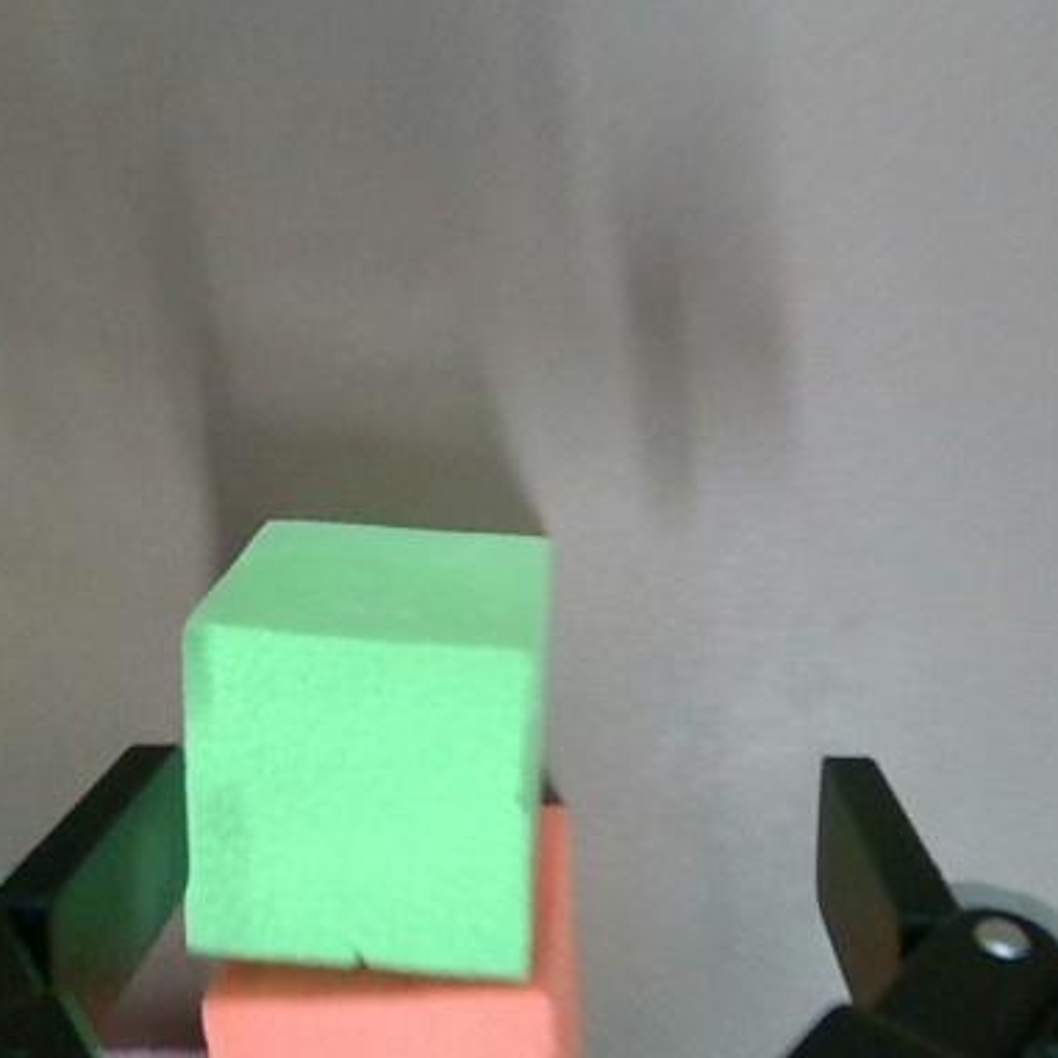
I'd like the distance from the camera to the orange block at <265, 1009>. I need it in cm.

17.9 cm.

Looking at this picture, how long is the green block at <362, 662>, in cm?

I'd say 7.9 cm.

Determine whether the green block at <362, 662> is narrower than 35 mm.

no

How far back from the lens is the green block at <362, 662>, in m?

It's about 0.165 m away.

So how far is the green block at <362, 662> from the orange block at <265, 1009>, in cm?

Straight line: 6.6 cm.

